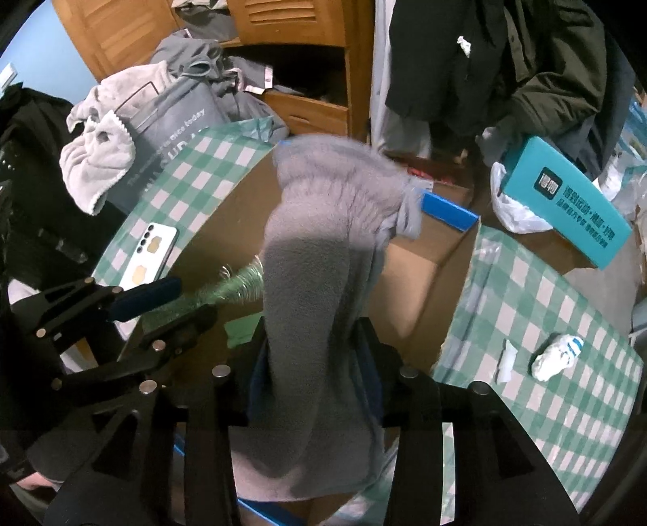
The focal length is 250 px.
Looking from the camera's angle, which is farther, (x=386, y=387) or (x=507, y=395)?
(x=507, y=395)

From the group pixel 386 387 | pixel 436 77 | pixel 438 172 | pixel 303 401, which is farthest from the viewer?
pixel 438 172

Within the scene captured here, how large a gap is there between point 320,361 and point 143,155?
1.695ft

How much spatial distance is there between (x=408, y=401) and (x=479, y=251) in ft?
0.919

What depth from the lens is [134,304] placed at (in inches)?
4.95

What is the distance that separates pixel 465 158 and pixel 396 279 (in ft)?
2.041

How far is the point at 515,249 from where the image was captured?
254 mm

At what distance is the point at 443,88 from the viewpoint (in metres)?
0.344

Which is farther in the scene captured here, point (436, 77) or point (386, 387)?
point (436, 77)

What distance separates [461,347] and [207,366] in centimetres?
29.6

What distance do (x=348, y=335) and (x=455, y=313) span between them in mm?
91

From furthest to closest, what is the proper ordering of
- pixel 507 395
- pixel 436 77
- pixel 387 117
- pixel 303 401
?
pixel 387 117, pixel 436 77, pixel 507 395, pixel 303 401

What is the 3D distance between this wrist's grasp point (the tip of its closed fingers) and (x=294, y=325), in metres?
0.036

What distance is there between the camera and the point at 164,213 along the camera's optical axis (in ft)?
1.252

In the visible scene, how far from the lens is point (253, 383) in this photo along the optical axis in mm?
76

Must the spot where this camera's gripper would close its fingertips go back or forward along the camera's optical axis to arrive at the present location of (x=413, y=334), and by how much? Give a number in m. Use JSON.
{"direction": "forward", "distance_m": 0.123}

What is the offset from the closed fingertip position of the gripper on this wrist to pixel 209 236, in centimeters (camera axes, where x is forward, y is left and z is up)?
(10.2, 10.3, 6.1)

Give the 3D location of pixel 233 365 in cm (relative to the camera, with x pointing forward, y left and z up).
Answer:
(8.1, 2.9, -3.7)

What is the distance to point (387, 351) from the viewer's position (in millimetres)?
89

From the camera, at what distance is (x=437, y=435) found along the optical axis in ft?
0.150

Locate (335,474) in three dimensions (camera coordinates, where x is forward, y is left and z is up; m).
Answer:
(0.087, -0.011, -0.101)

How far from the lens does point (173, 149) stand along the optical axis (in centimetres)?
43.0

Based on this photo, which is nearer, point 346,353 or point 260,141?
point 346,353

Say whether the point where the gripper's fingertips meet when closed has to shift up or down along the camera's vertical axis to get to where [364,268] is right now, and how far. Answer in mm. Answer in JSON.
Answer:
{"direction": "up", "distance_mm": 33}

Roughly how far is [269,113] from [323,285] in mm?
869

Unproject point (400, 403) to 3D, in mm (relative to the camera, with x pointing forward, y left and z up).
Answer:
(64, -27, -43)

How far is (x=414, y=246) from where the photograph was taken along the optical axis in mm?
275
